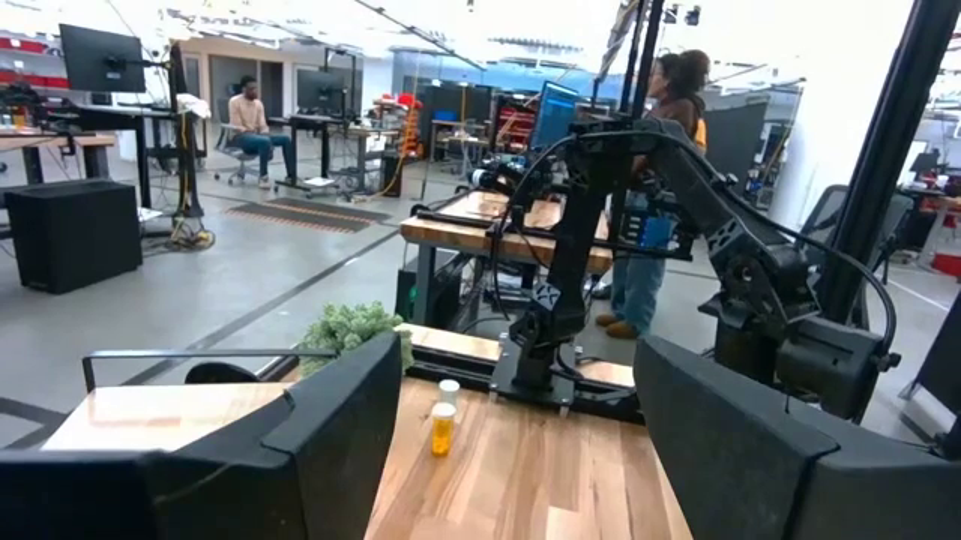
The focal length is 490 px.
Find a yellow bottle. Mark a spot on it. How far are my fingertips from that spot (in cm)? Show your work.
Where the fingertips would meet: at (528, 358), depth ≈ 11.0 cm
Yellow bottle: at (442, 413), depth ≈ 59.1 cm
Forward = object depth − fingertip depth = 59.1 − 11.0 = 48.1 cm
Right of the fingertips ≈ -6.0 cm
Down from the fingertips ≈ 15.0 cm
Straight-line distance = √(forward² + right² + down²) = √(48.1² + (-6.0)² + 15.0²) = 50.7 cm
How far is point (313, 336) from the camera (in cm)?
63.9
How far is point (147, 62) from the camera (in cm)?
350.6
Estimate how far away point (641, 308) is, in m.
2.914
